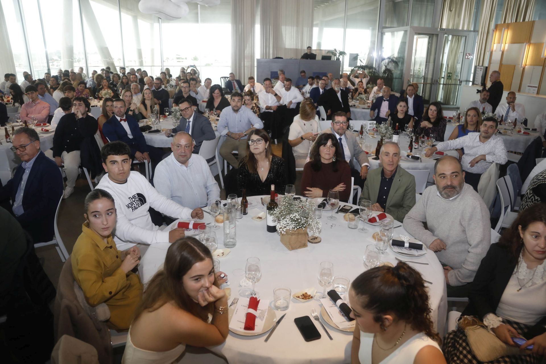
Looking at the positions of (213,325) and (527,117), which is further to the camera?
(527,117)

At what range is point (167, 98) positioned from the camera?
905 cm

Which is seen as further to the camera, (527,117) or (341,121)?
(527,117)

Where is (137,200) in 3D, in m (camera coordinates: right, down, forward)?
(-1.10, 0.15, 2.85)

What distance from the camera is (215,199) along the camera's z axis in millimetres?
3334

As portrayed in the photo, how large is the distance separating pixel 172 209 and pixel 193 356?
56.5 inches

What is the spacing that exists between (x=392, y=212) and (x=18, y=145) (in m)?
3.56

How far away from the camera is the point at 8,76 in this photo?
9625 mm

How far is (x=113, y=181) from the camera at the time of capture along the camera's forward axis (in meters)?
2.77

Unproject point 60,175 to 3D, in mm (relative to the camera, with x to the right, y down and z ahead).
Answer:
(-1948, -61, 3201)

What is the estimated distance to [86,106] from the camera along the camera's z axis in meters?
5.08

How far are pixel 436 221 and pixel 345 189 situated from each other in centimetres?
114

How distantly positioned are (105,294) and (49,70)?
13.8 meters

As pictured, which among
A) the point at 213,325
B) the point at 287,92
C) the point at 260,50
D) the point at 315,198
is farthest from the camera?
the point at 260,50

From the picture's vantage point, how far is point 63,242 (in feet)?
13.4

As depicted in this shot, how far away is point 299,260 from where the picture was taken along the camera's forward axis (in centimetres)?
215

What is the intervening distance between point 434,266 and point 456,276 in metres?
0.35

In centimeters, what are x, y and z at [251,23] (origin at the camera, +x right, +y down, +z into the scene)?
(-94, -688, 1513)

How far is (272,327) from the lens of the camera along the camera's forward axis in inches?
63.8

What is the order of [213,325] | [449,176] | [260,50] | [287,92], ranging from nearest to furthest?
[213,325] → [449,176] → [287,92] → [260,50]

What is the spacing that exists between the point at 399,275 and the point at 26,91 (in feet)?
25.1

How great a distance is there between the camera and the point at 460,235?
246cm

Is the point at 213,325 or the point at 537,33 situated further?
the point at 537,33
